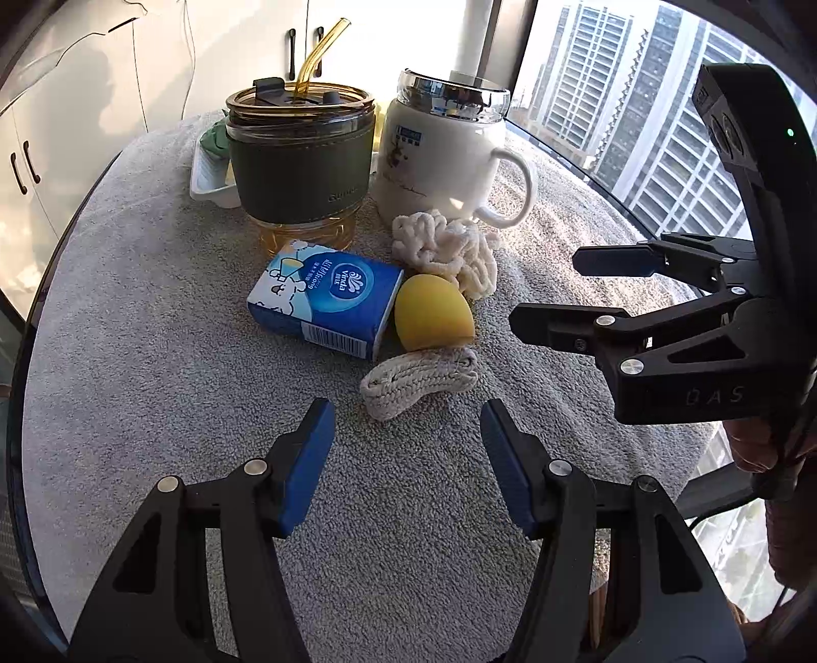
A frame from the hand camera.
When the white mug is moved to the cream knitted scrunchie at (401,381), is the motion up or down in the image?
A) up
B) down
B)
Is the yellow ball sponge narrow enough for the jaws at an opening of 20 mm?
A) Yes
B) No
B)
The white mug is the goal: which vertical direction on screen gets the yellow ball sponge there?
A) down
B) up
B)
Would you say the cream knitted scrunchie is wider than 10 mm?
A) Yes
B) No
A)
